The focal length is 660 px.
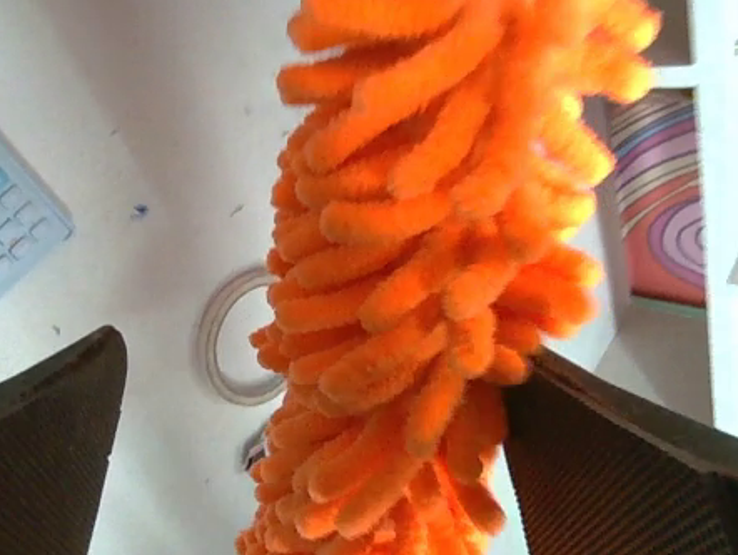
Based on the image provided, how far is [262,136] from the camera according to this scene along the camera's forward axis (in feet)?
1.386

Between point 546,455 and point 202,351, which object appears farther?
point 202,351

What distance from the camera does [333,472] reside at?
121mm

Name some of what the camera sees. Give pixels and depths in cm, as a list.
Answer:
- duster (431, 248): 10.7 cm

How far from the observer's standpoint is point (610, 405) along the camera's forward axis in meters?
0.099

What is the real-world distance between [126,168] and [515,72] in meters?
0.303

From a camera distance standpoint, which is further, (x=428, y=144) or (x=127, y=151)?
(x=127, y=151)

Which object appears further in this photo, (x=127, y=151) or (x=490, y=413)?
(x=127, y=151)

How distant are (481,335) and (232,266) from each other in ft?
1.082

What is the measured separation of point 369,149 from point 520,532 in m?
0.825

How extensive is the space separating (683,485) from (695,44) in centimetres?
27.7

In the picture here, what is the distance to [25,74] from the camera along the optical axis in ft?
1.001

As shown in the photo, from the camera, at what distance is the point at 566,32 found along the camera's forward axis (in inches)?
3.71

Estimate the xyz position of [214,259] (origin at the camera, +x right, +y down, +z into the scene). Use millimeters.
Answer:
(-98, -11, 411)

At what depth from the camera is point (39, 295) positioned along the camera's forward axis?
1.080 ft

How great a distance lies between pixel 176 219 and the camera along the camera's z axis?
1.261 feet

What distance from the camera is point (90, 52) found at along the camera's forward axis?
32.8 cm

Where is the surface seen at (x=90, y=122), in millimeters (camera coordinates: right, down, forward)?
(-147, -82, 334)
